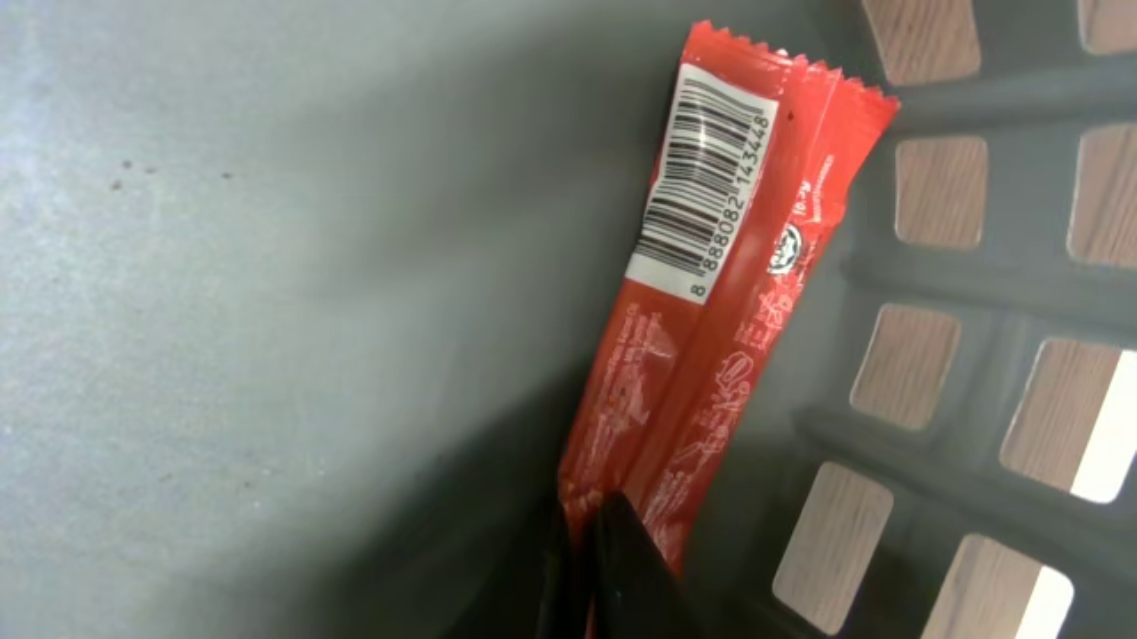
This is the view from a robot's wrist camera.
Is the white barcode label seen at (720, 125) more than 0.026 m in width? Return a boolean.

False

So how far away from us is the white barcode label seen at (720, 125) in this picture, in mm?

The white barcode label seen at (720, 125) is at a depth of 87 mm.

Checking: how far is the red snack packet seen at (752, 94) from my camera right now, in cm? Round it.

Relative to the camera, the red snack packet seen at (752, 94) sits at a depth of 9 cm.

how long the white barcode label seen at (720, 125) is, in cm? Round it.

A ruler laid along the white barcode label seen at (720, 125) would read about 3 cm.

